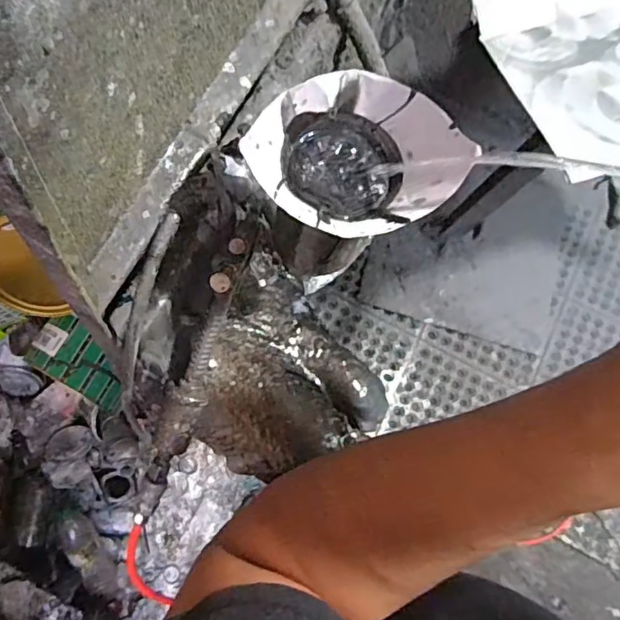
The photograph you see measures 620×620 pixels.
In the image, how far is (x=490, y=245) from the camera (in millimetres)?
1626

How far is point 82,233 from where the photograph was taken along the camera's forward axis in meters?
0.310

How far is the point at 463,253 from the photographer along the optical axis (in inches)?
62.79

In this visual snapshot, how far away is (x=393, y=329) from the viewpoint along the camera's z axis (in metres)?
1.512

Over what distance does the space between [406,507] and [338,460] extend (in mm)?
38

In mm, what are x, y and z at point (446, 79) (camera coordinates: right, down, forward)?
(355, -646, 1660)

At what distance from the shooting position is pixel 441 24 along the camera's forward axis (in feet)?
5.054

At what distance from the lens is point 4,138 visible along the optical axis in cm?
19.2

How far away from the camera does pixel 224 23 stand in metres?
0.382

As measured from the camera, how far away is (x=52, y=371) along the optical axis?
0.665 meters

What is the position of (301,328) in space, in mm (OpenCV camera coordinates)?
(-15, 21, 559)

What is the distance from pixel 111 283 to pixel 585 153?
0.724 m

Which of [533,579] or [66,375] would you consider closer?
[66,375]

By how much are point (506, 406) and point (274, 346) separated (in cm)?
31.8

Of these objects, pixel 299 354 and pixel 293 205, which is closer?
pixel 293 205

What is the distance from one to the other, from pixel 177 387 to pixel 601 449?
322 mm

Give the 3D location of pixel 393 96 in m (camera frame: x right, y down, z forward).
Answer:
(0.050, -0.142, 0.386)

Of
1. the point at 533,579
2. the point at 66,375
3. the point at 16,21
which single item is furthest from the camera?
the point at 533,579

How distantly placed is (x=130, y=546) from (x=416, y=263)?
104.5cm

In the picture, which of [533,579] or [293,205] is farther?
[533,579]

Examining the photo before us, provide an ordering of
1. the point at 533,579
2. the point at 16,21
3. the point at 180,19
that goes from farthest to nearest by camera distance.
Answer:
the point at 533,579 > the point at 180,19 > the point at 16,21

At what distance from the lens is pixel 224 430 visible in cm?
49.4

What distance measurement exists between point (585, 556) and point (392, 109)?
1.400 metres
